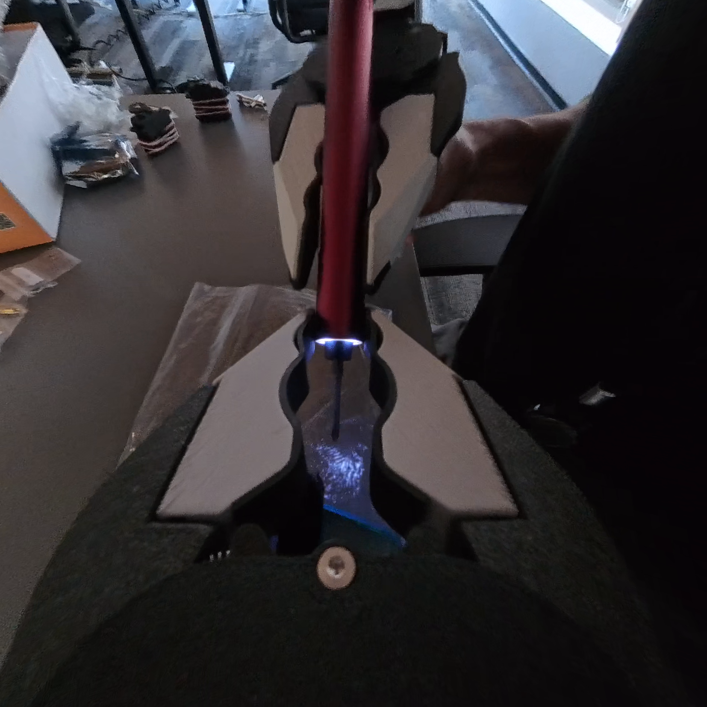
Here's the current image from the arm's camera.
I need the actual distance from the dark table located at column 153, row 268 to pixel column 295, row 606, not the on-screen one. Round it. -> ~33 centimetres
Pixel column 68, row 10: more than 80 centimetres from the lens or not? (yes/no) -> yes
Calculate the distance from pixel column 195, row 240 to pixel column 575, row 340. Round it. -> ~32 centimetres
